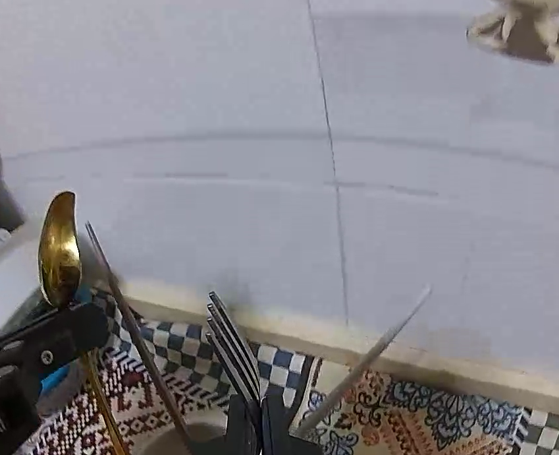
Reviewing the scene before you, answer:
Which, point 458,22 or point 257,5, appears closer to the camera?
point 458,22

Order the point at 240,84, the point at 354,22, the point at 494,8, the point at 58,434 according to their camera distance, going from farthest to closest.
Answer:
1. the point at 58,434
2. the point at 240,84
3. the point at 354,22
4. the point at 494,8

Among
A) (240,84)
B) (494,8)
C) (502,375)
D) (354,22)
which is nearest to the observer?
(494,8)

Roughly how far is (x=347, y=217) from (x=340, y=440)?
0.541ft

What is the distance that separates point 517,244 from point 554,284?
37 mm

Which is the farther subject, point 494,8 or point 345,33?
point 345,33

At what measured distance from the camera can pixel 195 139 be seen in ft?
0.816

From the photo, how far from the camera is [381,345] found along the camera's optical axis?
27.5cm

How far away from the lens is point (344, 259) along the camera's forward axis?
0.260 metres

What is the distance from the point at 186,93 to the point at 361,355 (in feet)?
0.716

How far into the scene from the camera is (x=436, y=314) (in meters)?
0.253

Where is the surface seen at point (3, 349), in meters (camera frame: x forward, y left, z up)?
(0.112, 0.095, -0.038)

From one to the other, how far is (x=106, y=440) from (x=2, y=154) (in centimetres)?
30.2

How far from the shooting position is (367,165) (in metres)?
0.214

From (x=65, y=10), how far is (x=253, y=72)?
5.51 inches

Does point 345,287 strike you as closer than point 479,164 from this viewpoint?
No

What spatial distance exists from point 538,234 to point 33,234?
0.352 meters

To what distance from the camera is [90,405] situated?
32.2cm

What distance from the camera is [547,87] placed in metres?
0.146

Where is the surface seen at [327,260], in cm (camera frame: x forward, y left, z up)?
(26.7, -3.2, -2.1)

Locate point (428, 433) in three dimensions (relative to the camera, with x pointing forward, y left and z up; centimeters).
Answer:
(25.2, -11.2, -14.3)

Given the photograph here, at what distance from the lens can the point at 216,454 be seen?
0.274ft

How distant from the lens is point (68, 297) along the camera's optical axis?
14.9cm
